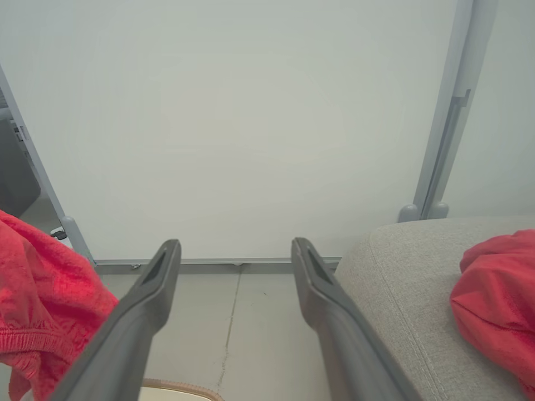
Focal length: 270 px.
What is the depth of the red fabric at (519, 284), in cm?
21.2
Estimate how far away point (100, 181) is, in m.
0.735
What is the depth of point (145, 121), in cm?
63.8
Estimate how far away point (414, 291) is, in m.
0.309
